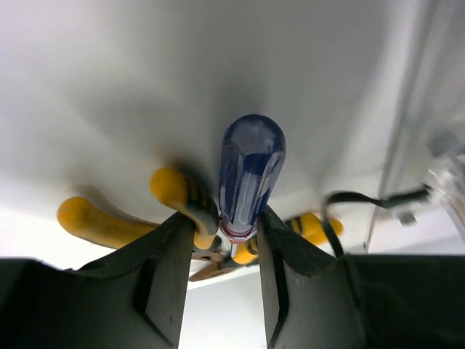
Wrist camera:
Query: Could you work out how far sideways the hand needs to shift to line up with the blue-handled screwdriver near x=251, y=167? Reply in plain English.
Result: The lateral move that lines the hand up with the blue-handled screwdriver near x=251, y=167 is 11 millimetres to the right.
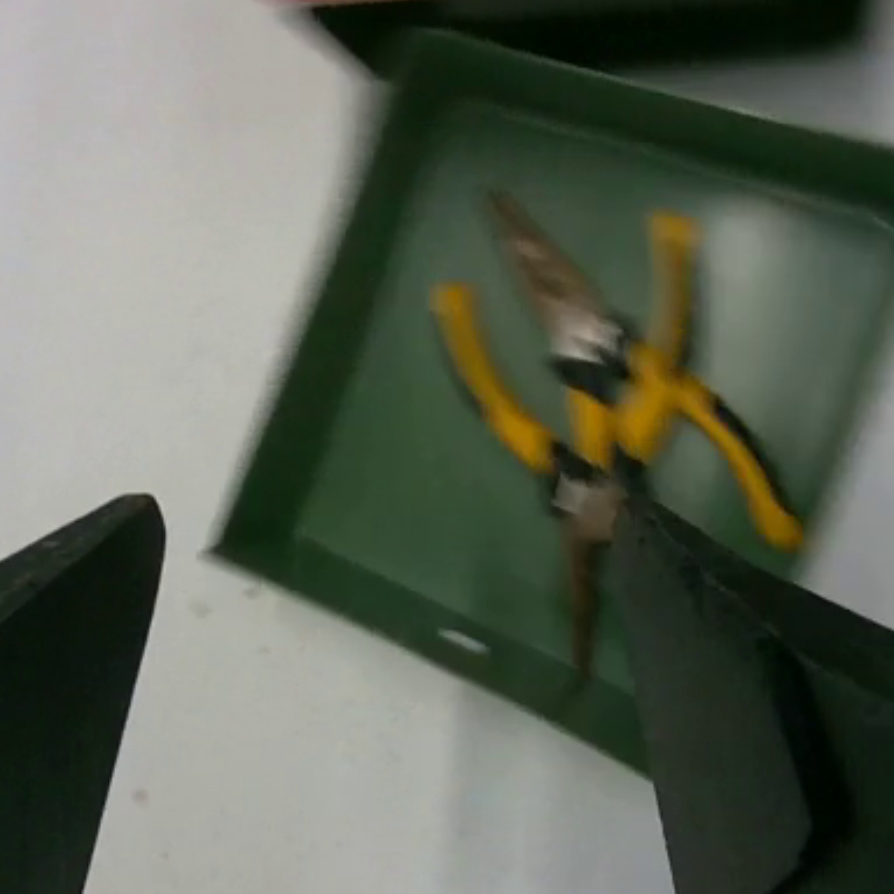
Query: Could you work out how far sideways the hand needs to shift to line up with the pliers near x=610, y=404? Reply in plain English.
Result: The lateral move that lines the hand up with the pliers near x=610, y=404 is 75 millimetres to the right.
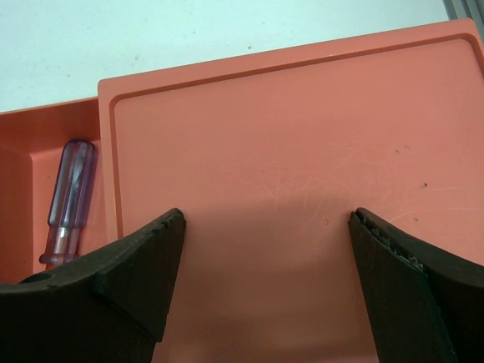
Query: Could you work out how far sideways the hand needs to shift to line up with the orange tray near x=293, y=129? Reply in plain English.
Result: The lateral move that lines the hand up with the orange tray near x=293, y=129 is 13 millimetres to the right.
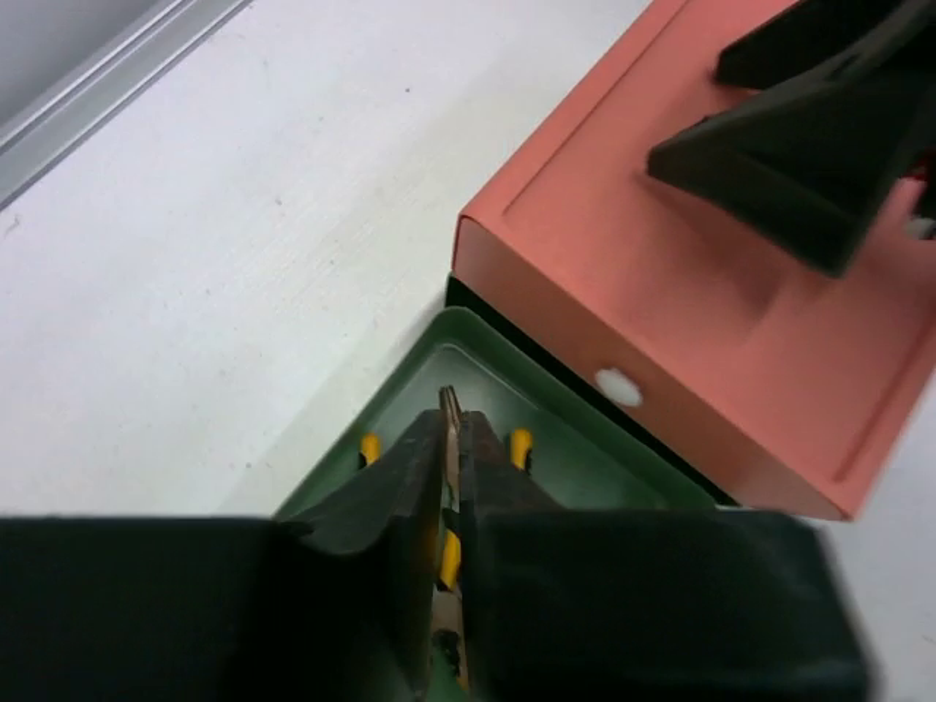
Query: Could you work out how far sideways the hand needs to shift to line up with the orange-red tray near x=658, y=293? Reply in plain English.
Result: The lateral move that lines the hand up with the orange-red tray near x=658, y=293 is 77 millimetres to the right.
